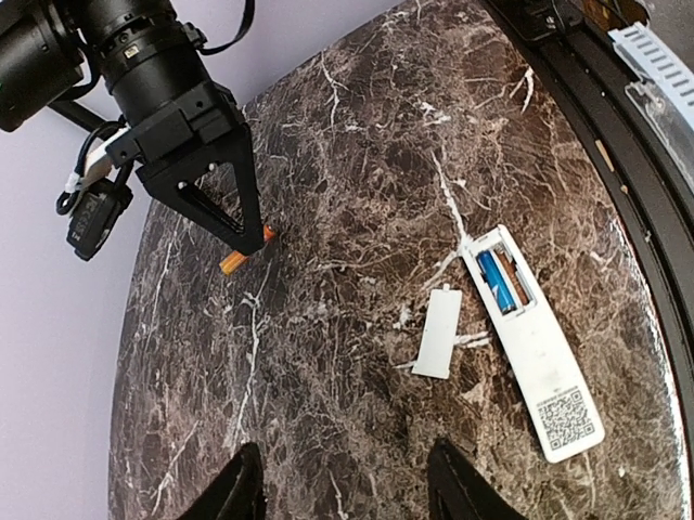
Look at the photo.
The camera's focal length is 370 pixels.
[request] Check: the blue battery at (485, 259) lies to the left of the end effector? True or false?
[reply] False
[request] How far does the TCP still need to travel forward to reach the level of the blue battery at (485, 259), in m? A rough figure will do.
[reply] 0.15
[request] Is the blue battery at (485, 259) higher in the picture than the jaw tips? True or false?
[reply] True
